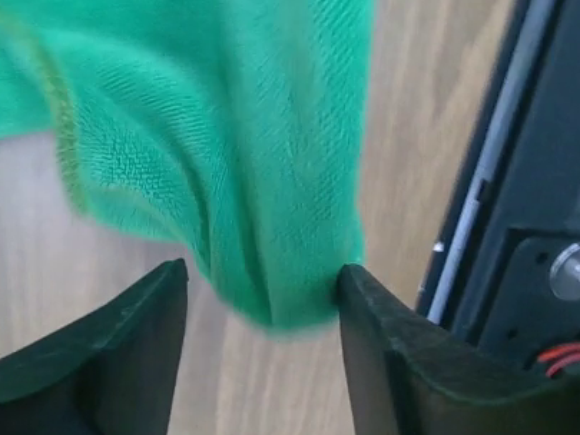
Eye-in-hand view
Figure out the distance from the fingertips to the green towel at (109, 32).
A: 8.8 centimetres
B: 13.0 centimetres
Answer:
A
